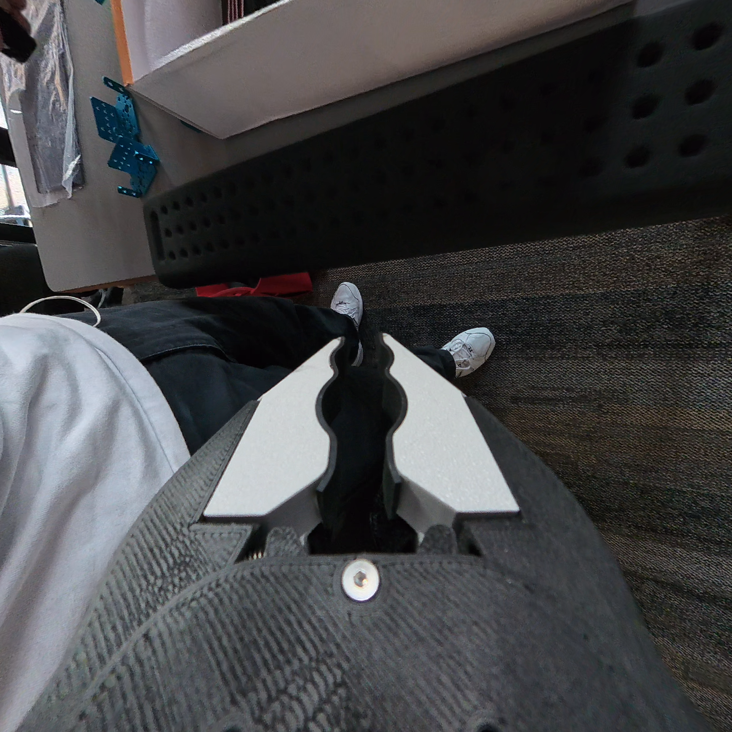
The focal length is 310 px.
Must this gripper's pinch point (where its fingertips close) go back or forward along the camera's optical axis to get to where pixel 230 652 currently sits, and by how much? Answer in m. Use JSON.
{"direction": "back", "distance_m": 0.110}

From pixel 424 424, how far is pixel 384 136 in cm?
23.1

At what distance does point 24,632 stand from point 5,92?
0.72 m

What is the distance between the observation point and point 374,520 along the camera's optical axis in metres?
0.62

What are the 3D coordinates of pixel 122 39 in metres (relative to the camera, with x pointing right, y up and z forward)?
(-0.180, 0.241, 0.227)

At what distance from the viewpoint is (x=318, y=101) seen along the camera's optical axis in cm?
25.2

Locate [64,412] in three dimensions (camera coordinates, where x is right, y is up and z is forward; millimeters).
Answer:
(-193, -30, 196)

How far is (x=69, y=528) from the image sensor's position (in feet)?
0.56

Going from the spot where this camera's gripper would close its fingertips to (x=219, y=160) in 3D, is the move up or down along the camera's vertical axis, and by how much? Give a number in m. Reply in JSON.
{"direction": "up", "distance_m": 0.198}

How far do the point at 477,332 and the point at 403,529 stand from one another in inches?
21.90

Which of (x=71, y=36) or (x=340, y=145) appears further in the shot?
(x=71, y=36)

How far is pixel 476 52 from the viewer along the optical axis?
20.3 cm

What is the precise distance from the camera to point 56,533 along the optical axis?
0.16 meters

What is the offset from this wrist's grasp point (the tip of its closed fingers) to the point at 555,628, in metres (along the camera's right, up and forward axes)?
(0.029, -0.051, -0.108)

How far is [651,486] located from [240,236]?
1087 mm

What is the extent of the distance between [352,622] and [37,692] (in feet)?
0.68

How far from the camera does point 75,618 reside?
156 mm

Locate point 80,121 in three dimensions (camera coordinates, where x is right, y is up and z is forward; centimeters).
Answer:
(-37.0, 31.7, 39.8)

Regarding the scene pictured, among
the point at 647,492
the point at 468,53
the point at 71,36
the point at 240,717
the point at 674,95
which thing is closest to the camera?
the point at 240,717

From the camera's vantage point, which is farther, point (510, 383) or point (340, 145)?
point (510, 383)

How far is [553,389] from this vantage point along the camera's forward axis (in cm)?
85.2

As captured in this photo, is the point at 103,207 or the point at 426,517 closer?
the point at 426,517

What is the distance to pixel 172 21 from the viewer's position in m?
0.24

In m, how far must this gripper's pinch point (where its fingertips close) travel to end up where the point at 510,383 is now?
0.86

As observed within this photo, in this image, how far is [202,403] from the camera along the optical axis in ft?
0.95

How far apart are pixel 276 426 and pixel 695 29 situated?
0.883 ft

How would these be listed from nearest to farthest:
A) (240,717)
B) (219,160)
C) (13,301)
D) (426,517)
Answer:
(240,717), (426,517), (219,160), (13,301)
